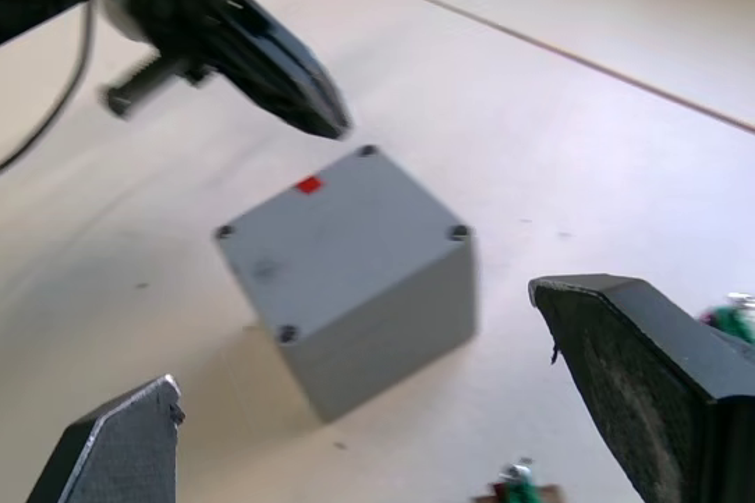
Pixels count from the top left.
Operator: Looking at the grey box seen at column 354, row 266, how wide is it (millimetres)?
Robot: 79
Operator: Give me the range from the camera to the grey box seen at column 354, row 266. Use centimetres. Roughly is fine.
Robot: 20
